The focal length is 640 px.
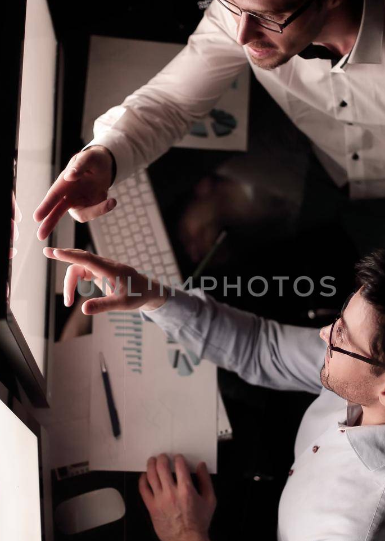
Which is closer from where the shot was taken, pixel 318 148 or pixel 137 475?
pixel 137 475

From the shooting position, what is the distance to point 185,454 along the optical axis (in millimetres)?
1203

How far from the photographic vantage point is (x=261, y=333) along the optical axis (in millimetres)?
1242

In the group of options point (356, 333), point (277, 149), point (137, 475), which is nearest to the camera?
point (356, 333)

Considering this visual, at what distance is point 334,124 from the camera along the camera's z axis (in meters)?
1.36

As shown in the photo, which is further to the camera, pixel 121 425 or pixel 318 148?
pixel 318 148

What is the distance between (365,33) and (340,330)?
522 millimetres

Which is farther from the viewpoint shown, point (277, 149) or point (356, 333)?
point (277, 149)

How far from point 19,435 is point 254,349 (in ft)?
1.66

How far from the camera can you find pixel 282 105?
4.59 ft

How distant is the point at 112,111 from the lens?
123cm

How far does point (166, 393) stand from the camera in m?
1.24

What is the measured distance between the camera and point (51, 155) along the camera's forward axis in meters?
1.30

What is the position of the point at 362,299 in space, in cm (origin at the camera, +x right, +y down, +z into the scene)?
(26, 4, 96)

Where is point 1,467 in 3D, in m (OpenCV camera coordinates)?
(-0.26, 0.27, 0.87)

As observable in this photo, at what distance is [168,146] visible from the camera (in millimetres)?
1301

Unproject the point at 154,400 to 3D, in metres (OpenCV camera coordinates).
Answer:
(-0.07, 0.25, 1.23)

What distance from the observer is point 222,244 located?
1376 millimetres

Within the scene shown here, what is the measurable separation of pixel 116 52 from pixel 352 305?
2.70 feet

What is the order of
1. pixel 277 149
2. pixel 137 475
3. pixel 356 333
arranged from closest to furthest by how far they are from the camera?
pixel 356 333 < pixel 137 475 < pixel 277 149

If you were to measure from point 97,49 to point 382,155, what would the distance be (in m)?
0.67

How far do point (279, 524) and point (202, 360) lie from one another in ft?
1.10

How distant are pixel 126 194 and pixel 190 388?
43cm
